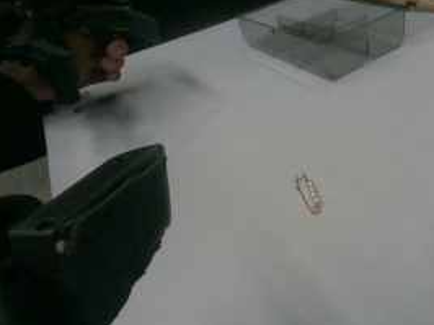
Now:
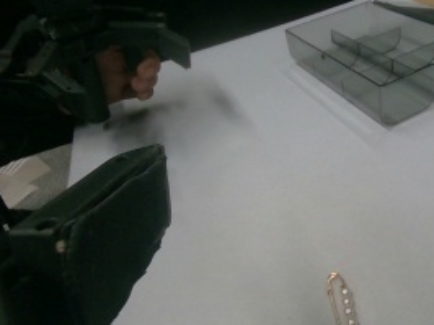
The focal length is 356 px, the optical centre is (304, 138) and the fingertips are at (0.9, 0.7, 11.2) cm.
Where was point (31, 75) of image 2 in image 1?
[18, 45]
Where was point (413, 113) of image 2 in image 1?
[352, 69]
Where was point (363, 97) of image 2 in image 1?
[310, 62]
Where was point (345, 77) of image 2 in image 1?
[293, 44]
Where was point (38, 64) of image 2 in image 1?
[22, 37]
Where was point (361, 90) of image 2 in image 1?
[308, 58]
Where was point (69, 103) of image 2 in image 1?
[56, 67]
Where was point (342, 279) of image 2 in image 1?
[306, 177]
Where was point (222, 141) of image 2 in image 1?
[191, 108]
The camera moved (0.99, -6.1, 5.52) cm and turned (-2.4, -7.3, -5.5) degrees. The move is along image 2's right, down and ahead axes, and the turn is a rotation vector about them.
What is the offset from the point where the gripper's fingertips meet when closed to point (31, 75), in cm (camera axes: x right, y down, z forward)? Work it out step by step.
Match in image 1: (18, 45)
Lens distortion: small
With the camera's turn undone = (18, 45) rotated by (2.4, 7.3, 5.5) degrees = (93, 14)
Disparity in x = 93 - 31 = 62 px
Pixels from centre = 93 - 304 = -211 px
Depth = (focal length · move right - pixels from centre · move ahead) / disparity = (356 · 0.99 - (-211) · 5.52) / 62 = (352.44 - (-1164.72)) / 62 = 1517.16 / 62 = 24.5 cm
Right of the camera ≈ -19.0 cm
Down from the camera ≈ -4.3 cm
Offset = (right, down, depth) - fingertips = (-19.0, -4.3, 24.5) - (0.9, 0.7, 11.2) = (-19.9, -5.0, 13.3) cm
Between the fingers? no
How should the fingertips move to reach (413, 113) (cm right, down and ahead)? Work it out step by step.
Match in image 1: (352, 69)
Lens distortion: small
With the camera's turn undone = (352, 69) rotated by (2.4, 7.3, 5.5) degrees = (407, 59)
Disparity in y = 59 - 113 = -54 px
Pixels from centre = 59 - 138 = -79 px
Depth = (focal length · move down - pixels from centre · move ahead) / disparity = (356 · (-6.1) - (-79) · 5.52) / (-54) = (-2171.6 - (-436.08)) / (-54) = -1735.52 / (-54) = 32.1 cm
Right of the camera = (x - centre x) · depth / focal length = (413 - 304) · 32.1 / 356 = 9.8 cm
Down from the camera = (y - centre y) · depth / focal length = (113 - 138) · 32.1 / 356 = -2.3 cm
Offset = (right, down, depth) - fingertips = (9.8, -2.3, 32.1) - (0.9, 0.7, 11.2) = (8.9, -3.0, 20.9) cm
Between the fingers? no
